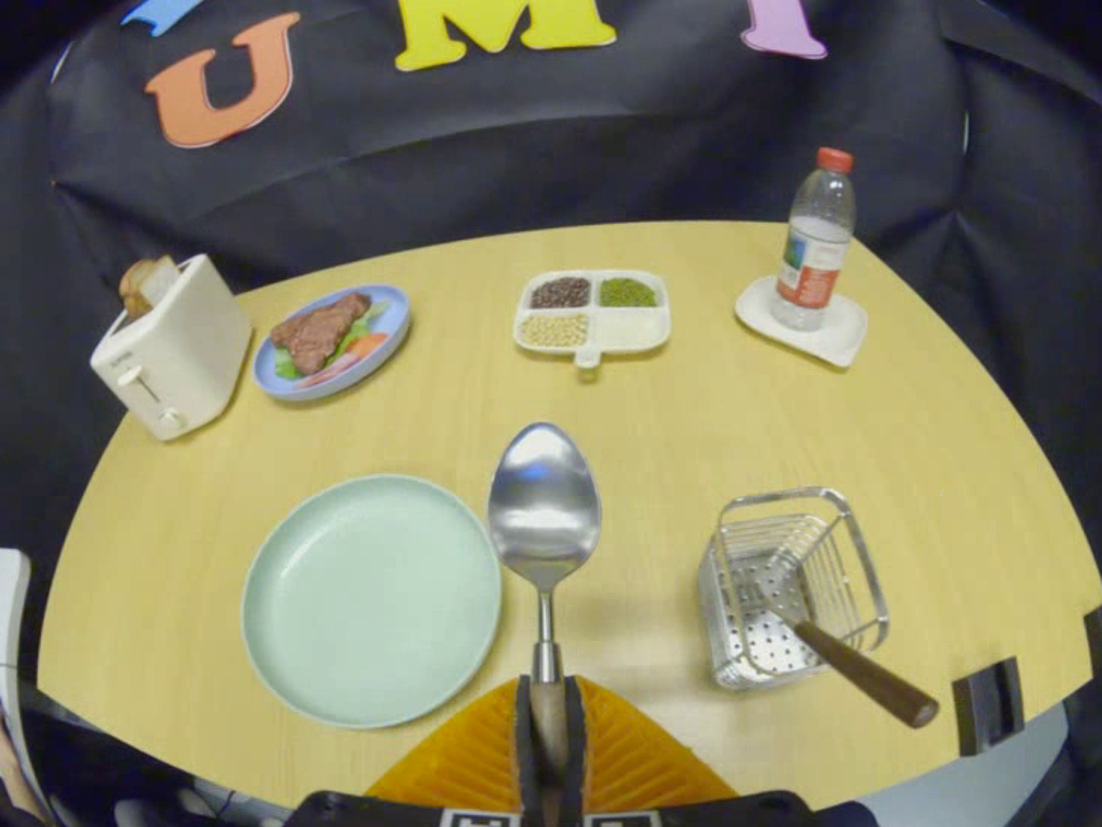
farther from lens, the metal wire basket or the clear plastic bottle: the clear plastic bottle
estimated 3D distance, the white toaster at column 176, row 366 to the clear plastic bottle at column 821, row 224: 66.4 cm
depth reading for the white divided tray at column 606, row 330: 46.7 cm
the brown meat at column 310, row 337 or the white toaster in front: the white toaster
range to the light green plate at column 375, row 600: 31.5 cm
